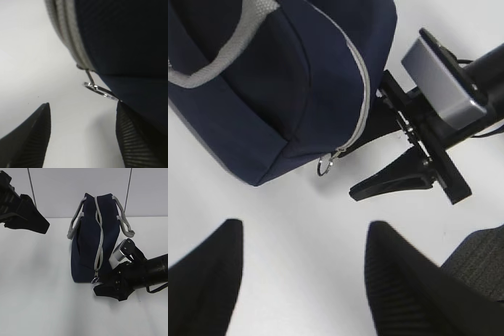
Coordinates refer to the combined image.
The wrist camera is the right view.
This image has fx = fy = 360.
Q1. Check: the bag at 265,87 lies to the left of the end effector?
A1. Yes

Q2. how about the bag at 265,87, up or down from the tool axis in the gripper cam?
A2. Up

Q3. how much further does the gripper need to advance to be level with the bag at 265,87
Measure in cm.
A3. 15.8 cm

